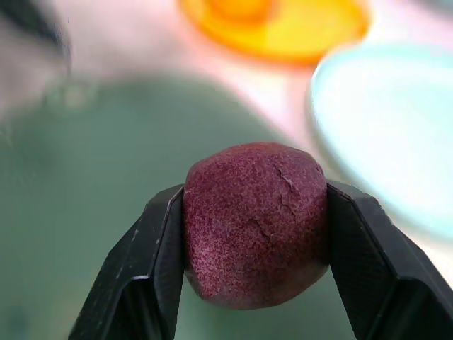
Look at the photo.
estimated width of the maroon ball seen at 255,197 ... 42 mm
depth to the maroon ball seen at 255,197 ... 77 mm
